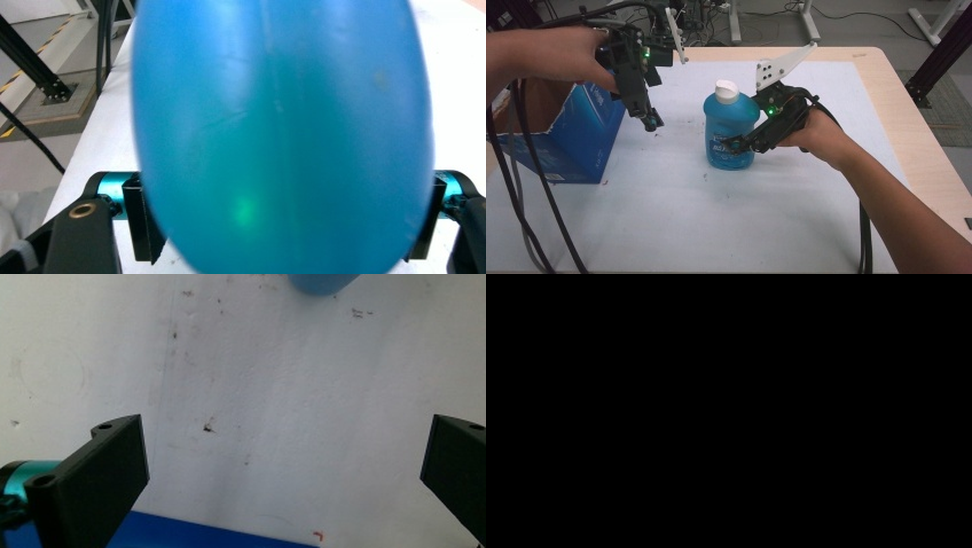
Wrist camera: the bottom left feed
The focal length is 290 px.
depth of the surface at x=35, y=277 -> It's roughly 22.0 centimetres from the lens.
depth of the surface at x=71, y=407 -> It's roughly 23.8 centimetres from the lens.
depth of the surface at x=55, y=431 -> It's roughly 24.2 centimetres from the lens.
